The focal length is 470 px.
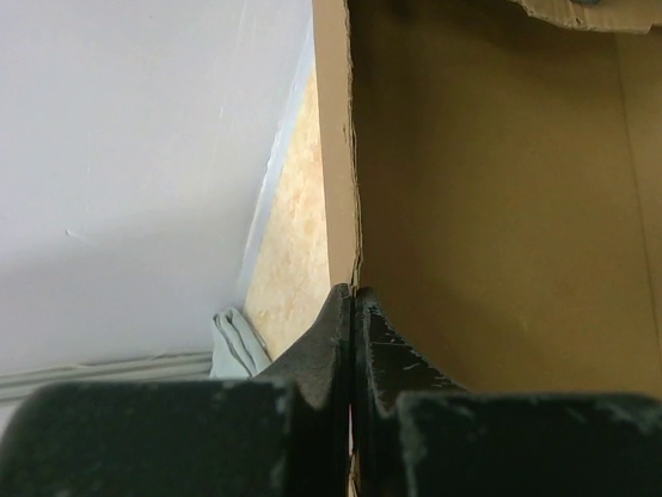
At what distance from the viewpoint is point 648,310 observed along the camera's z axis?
0.234m

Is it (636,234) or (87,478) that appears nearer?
(87,478)

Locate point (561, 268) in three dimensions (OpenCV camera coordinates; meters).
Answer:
(0.112, 0.010, 0.221)

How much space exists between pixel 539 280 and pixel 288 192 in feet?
1.505

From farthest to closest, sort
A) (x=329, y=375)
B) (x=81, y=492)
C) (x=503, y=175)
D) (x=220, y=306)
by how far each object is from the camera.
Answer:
(x=220, y=306) > (x=503, y=175) > (x=329, y=375) > (x=81, y=492)

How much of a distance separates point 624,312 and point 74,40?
0.557m

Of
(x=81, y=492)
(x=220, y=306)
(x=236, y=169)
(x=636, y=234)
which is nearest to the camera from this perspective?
(x=81, y=492)

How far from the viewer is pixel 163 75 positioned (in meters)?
0.555

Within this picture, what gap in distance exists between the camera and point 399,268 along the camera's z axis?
0.632 ft

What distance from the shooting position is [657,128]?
0.741 ft

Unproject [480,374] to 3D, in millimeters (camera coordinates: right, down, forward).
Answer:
(66, 55, 201)

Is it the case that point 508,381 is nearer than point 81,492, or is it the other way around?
point 81,492

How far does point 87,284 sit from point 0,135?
238mm

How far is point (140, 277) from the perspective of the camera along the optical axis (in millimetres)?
715

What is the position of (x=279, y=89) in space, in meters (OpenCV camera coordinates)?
(-0.069, -0.213, 0.622)

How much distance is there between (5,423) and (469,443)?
83.6 cm

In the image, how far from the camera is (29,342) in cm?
70.0

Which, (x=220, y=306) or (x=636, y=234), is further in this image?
(x=220, y=306)

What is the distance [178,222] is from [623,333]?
591 millimetres

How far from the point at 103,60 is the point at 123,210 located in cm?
19.9

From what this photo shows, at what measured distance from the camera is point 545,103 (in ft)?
0.742

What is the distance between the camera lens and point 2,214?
1.893 feet

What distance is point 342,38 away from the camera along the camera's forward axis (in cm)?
14.6
